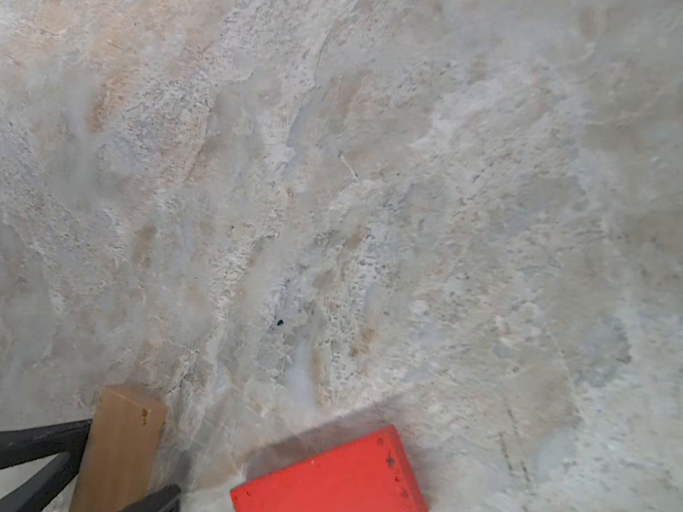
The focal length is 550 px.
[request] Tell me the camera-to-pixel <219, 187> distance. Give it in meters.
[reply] 0.218 m
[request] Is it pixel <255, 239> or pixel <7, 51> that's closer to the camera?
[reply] pixel <255, 239>
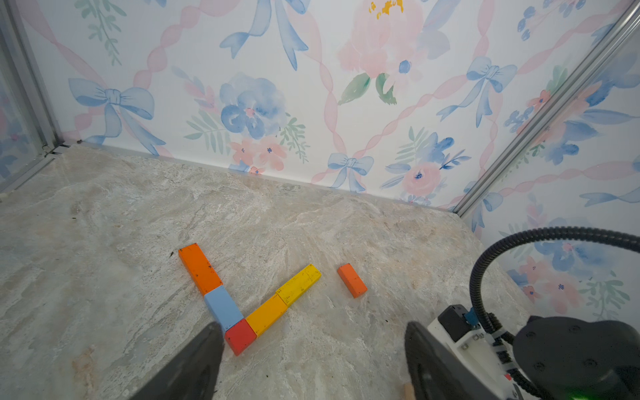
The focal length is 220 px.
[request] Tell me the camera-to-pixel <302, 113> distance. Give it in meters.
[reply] 0.556 m
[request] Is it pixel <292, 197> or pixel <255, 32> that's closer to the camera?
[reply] pixel <255, 32>
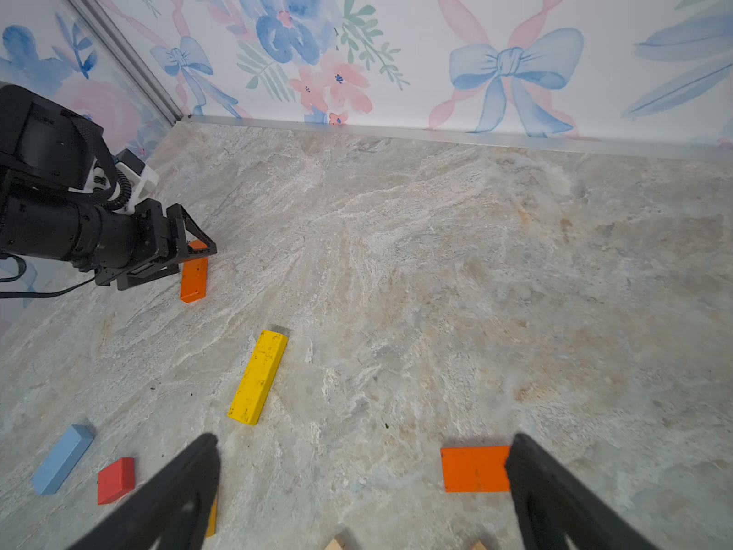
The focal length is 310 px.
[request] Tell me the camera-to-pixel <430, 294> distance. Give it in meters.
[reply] 0.341 m
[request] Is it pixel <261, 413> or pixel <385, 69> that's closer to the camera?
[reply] pixel <261, 413>
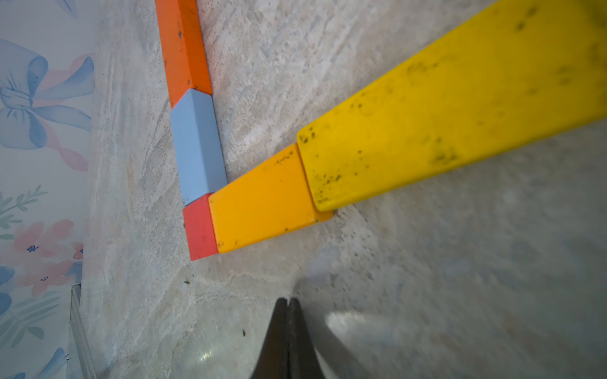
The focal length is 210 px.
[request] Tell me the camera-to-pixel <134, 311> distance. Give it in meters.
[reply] 0.223 m
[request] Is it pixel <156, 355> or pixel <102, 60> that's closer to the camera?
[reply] pixel <156, 355>
